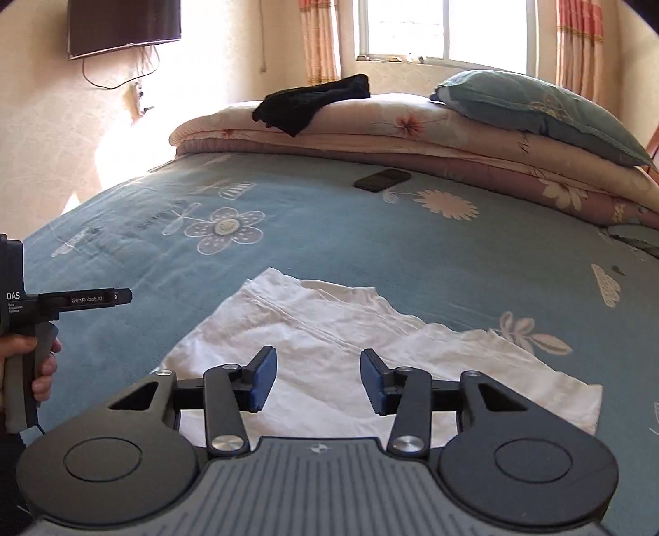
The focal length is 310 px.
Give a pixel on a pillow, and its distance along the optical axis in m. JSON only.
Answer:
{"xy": [535, 107], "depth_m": 0.525}

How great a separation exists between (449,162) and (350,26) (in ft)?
6.657

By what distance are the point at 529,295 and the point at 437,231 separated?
0.210 meters

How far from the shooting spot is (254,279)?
1.448 ft

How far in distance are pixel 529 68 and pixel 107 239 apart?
259.7 cm

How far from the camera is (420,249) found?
1.613 feet

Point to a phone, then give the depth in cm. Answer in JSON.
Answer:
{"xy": [382, 180], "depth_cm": 73.8}

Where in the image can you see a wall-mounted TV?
(123, 24)

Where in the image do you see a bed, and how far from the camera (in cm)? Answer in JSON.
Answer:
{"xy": [370, 247], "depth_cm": 49.8}

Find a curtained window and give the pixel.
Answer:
[445, 29]

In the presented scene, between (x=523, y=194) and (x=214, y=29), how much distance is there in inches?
84.54

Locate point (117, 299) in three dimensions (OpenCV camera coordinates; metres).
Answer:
(-0.226, 0.018, 0.290)

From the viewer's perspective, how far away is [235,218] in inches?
23.53

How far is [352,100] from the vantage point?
0.817 m

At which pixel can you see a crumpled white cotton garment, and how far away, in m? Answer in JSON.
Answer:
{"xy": [329, 330], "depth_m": 0.357}

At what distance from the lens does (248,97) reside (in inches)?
80.25

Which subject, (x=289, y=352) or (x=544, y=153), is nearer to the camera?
(x=289, y=352)

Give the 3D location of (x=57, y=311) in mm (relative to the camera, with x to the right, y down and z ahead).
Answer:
(-249, 26, 212)

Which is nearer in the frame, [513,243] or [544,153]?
[513,243]

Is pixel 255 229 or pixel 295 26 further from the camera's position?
pixel 295 26

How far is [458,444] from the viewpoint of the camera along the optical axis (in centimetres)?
5.3

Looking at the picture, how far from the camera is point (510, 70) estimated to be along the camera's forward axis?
1.519 m

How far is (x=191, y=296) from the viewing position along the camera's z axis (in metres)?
0.415
